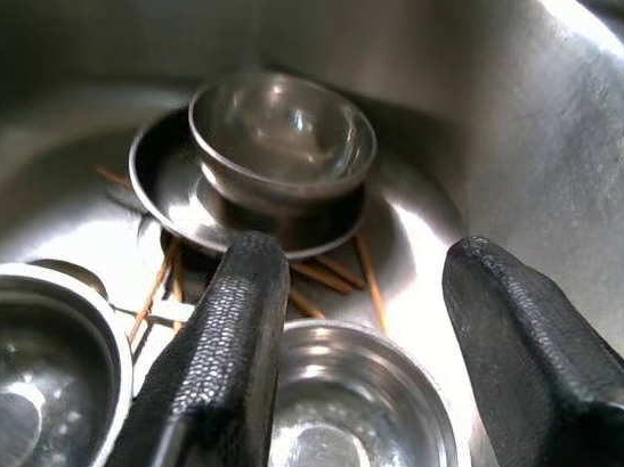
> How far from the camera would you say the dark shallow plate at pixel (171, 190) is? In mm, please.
352
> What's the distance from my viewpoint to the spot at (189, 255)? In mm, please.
347
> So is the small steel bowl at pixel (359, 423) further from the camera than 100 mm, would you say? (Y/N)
Y
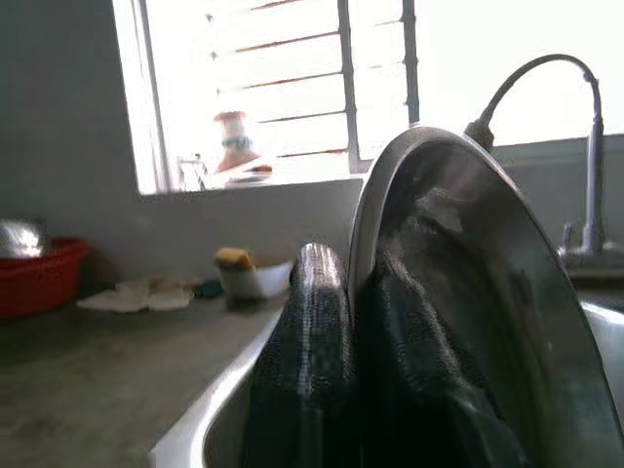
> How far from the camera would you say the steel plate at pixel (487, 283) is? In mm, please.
194
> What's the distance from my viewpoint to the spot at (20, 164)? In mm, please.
932
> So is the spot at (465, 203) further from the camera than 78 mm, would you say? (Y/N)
Y
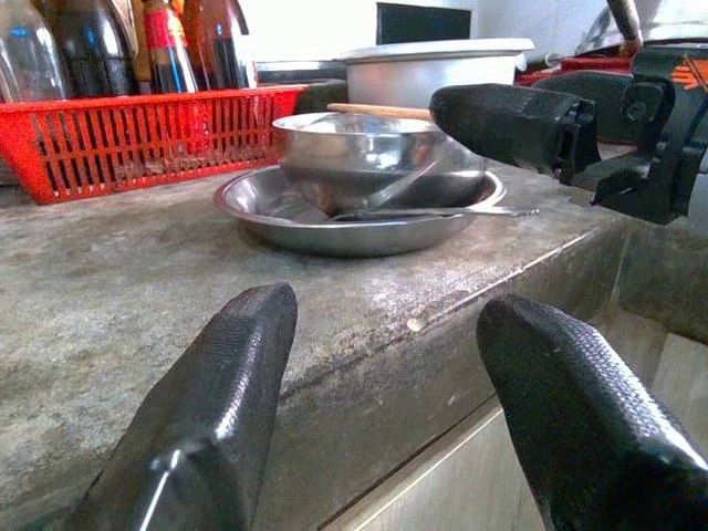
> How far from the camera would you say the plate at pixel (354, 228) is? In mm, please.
222
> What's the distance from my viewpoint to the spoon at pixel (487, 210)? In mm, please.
247
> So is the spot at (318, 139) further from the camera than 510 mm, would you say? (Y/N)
N
